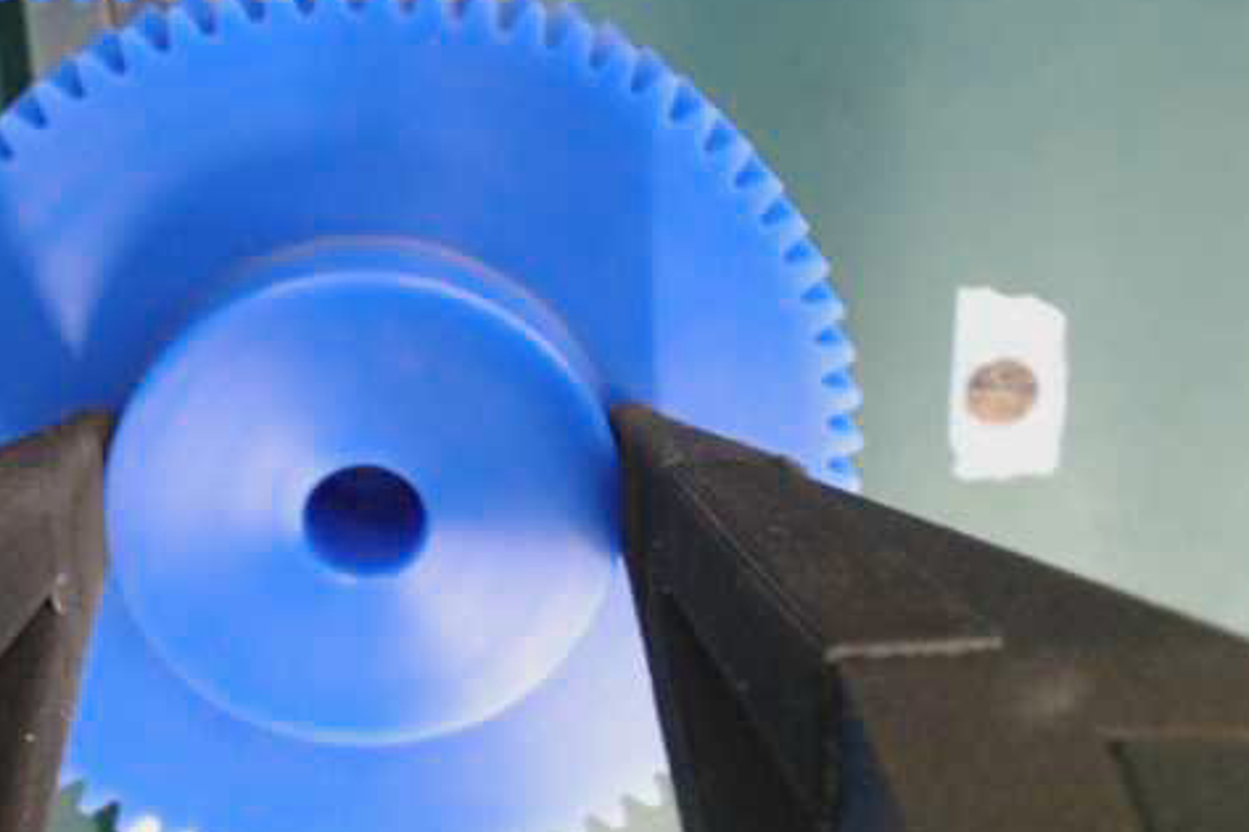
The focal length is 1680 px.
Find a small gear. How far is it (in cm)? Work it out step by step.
Pixel: (363, 516)
Endpoints: (127, 33), (632, 794)
Span in the image = sqrt((632 - 127)**2 + (794 - 33)**2) = 913 px
Real span ~ 9.2 cm
Distance = focal length * real span / span in the image = 1680 * 9.2 / 913 = 16.9 cm
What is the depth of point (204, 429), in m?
0.152
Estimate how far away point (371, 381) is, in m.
0.150
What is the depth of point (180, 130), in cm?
15.7
